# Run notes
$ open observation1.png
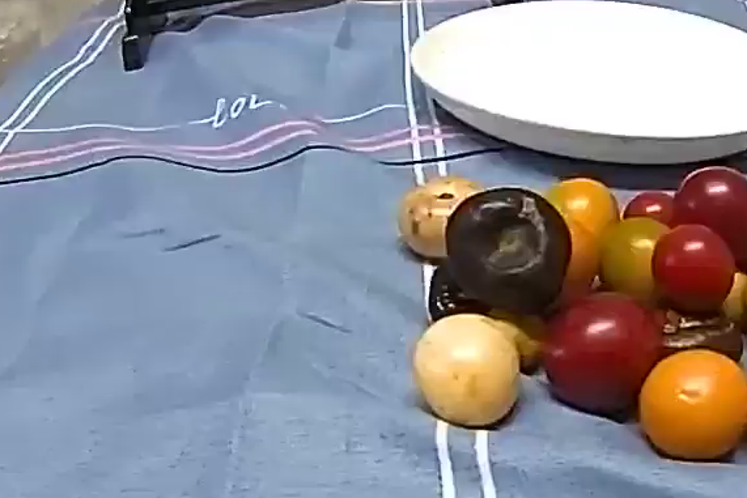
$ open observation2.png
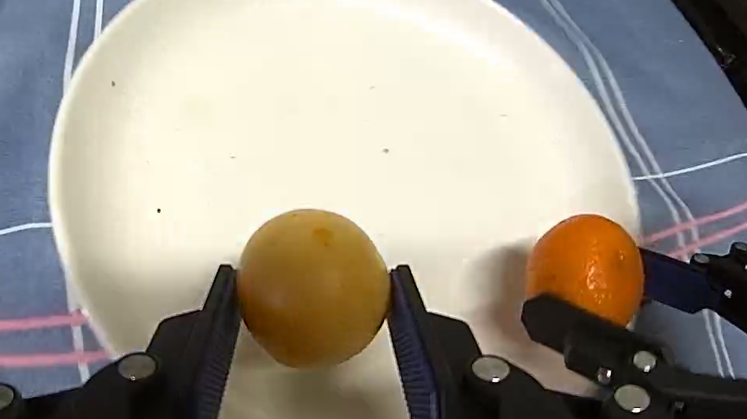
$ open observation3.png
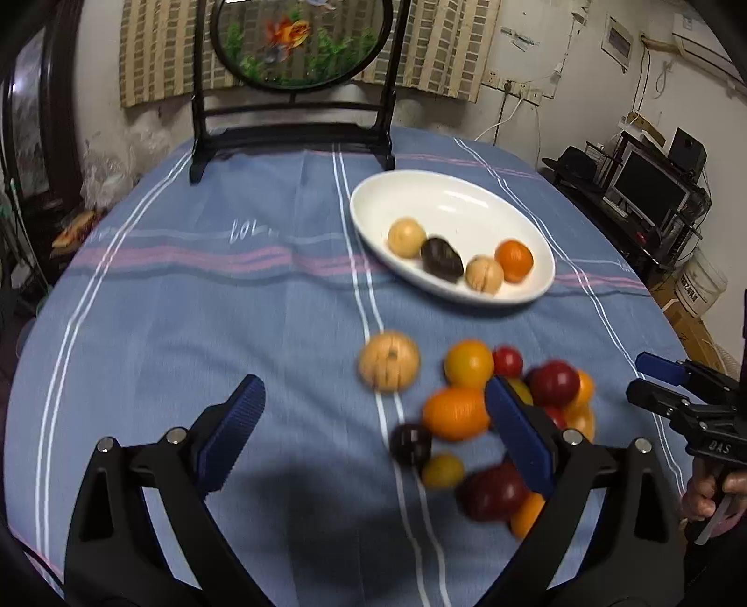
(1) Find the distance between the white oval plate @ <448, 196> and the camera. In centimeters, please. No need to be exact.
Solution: 39 centimetres
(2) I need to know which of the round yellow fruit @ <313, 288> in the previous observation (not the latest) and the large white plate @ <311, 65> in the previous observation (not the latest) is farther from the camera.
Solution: The large white plate
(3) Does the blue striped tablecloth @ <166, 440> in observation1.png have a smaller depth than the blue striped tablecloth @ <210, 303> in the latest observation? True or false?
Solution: False
